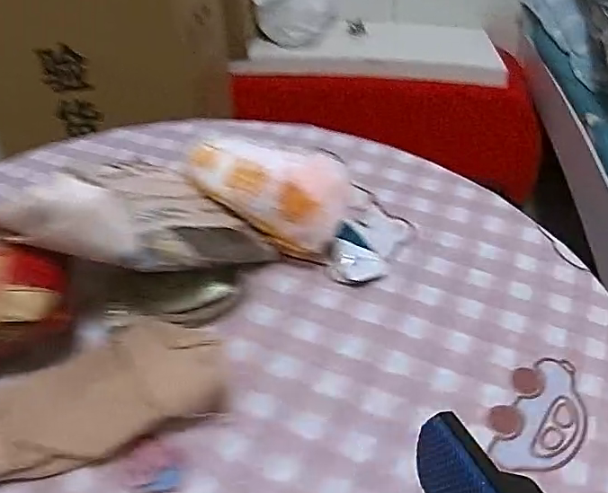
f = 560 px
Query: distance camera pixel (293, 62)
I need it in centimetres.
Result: 129.5cm
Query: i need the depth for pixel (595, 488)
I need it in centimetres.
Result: 20.3cm
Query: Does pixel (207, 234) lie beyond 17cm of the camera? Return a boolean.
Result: True
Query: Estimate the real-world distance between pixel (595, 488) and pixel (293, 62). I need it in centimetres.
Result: 123.0cm
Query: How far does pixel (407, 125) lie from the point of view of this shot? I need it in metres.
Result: 1.308m
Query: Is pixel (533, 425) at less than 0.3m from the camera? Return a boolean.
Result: True
